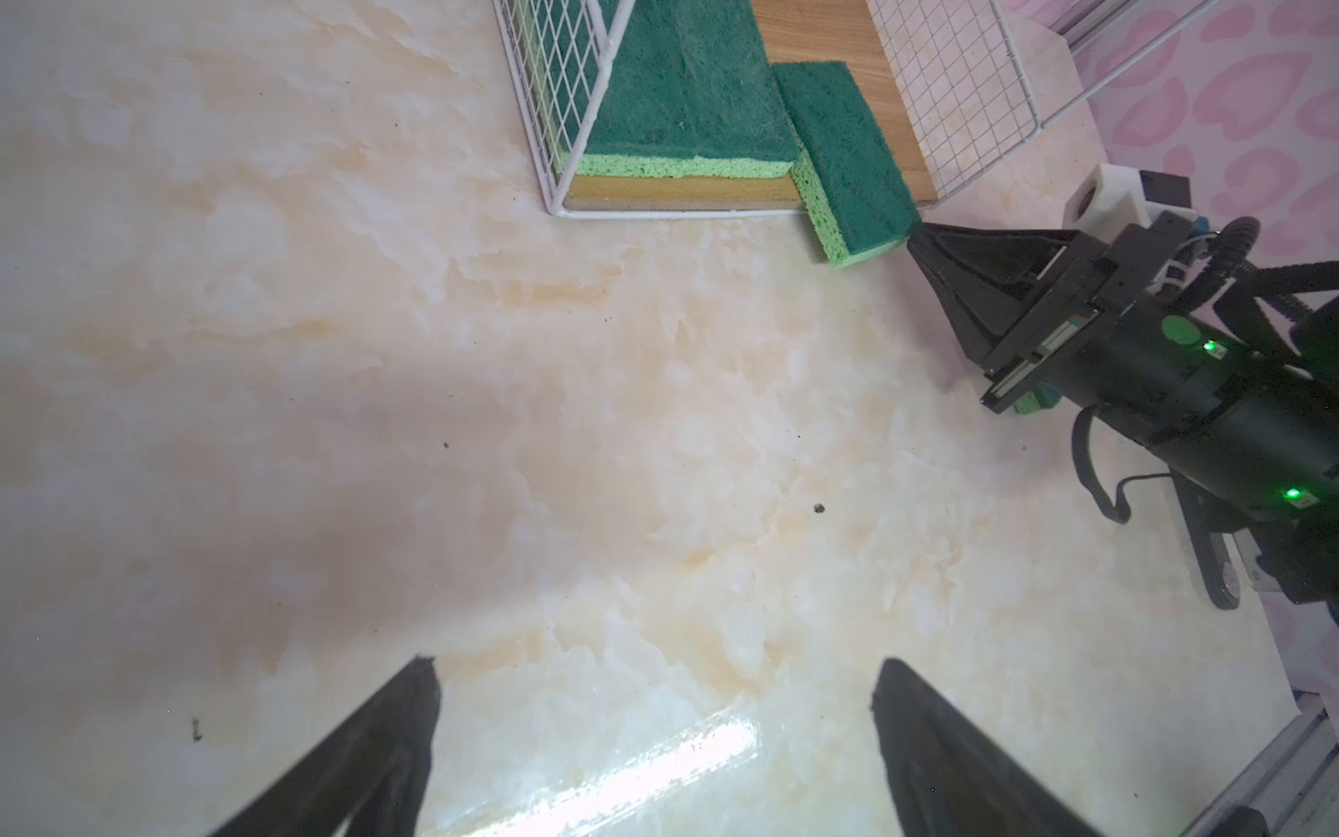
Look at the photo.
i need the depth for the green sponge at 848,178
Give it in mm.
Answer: Approximately 278 mm.
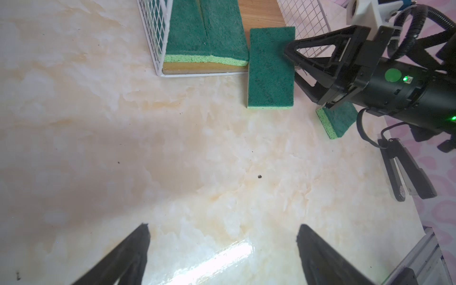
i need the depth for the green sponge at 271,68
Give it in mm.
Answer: Approximately 246 mm.
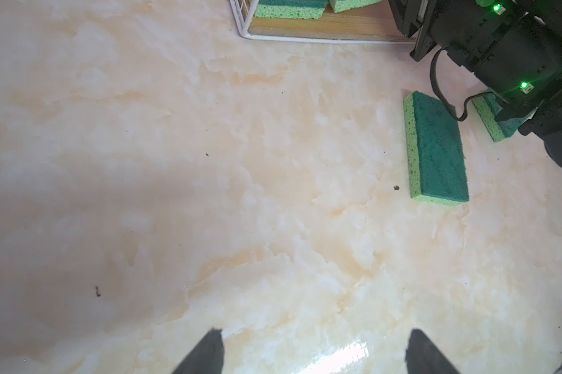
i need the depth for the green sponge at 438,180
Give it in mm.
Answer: Approximately 301 mm.
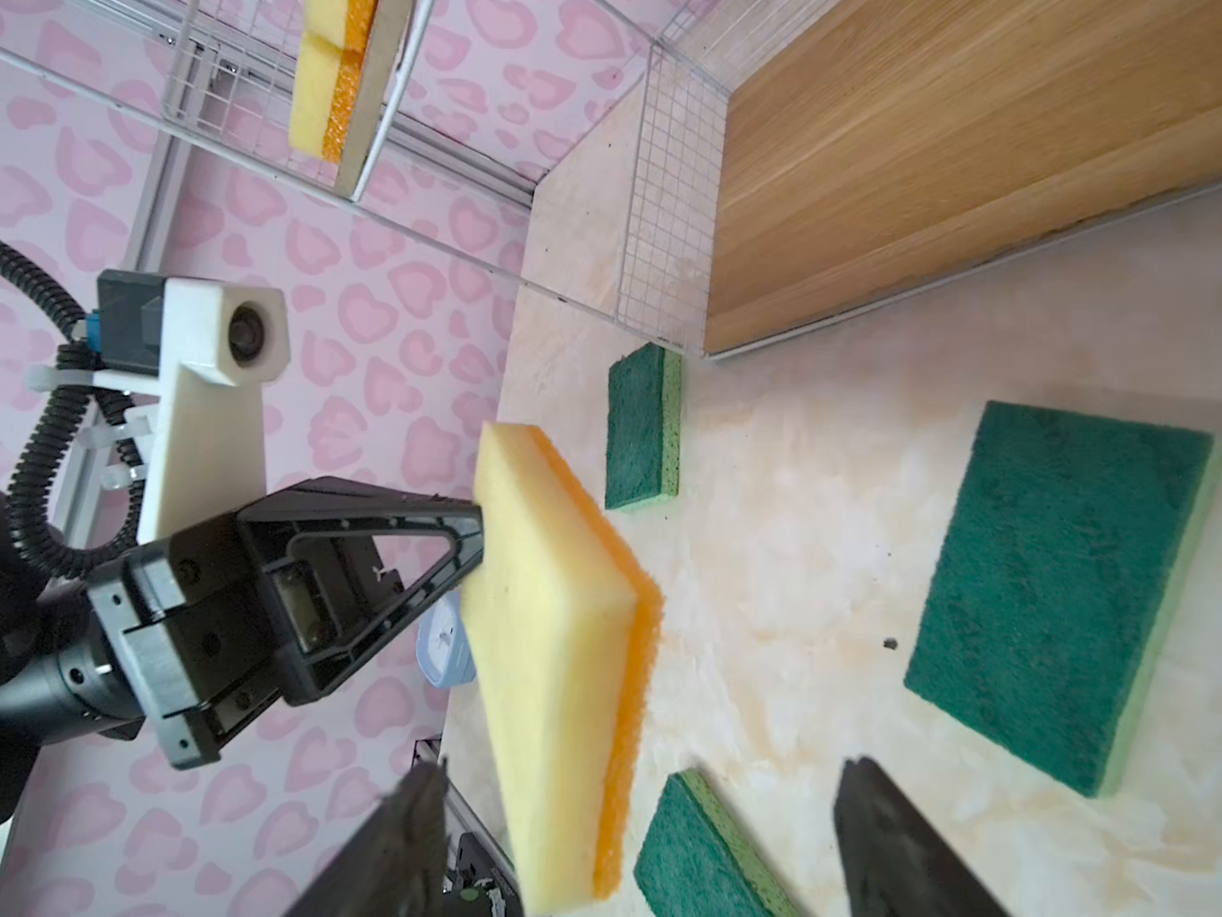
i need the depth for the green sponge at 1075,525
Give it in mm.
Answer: Approximately 206 mm.
